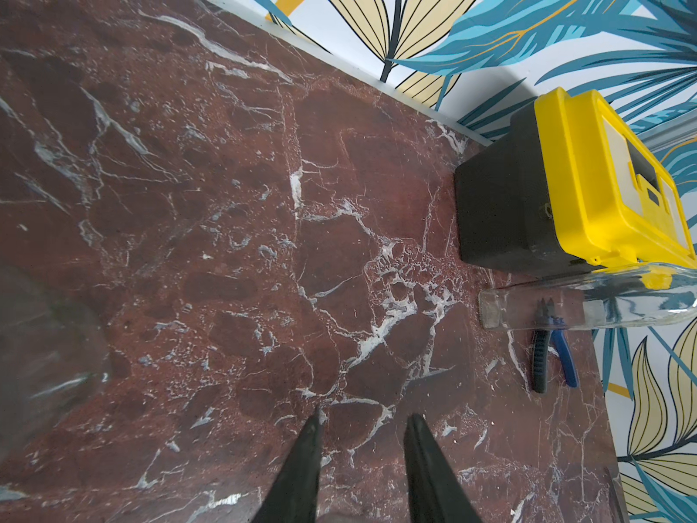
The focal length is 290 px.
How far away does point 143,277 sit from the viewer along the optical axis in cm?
21.7

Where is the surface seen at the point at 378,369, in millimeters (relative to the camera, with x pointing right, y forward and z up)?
(32, 302, -104)

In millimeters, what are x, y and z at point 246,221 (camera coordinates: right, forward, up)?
(-89, 262, 33)

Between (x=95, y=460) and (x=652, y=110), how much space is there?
858 millimetres

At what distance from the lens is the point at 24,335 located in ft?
0.597

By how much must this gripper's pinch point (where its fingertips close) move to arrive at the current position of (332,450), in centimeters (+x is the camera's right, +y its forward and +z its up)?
(-1.9, 16.5, -10.6)

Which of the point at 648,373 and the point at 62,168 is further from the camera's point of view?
the point at 648,373

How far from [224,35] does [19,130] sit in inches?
7.03

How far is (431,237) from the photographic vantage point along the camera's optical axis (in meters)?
0.385

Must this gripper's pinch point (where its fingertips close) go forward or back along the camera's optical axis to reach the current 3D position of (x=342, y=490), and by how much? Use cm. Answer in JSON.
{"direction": "back", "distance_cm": 3.0}

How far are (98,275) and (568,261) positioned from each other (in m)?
0.436

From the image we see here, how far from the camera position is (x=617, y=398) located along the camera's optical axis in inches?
22.57

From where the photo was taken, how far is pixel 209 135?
262mm

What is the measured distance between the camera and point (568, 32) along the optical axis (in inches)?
14.39

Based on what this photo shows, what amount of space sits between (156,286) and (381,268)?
208mm

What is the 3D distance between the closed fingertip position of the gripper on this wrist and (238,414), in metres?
0.172

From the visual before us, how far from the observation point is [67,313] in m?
0.194

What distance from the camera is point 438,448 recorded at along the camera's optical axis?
0.251 ft

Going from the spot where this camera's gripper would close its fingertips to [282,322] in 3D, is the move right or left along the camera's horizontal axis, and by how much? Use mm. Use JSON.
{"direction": "left", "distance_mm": 62}

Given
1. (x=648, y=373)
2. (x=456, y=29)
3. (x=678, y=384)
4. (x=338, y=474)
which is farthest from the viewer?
(x=648, y=373)

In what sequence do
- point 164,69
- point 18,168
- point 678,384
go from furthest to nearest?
1. point 678,384
2. point 164,69
3. point 18,168

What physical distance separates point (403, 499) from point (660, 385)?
758 millimetres

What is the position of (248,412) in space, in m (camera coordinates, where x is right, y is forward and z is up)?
(-0.077, 0.233, -0.110)

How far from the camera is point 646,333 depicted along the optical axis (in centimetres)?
54.3

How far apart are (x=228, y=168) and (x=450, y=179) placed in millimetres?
311

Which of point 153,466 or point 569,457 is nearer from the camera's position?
point 153,466
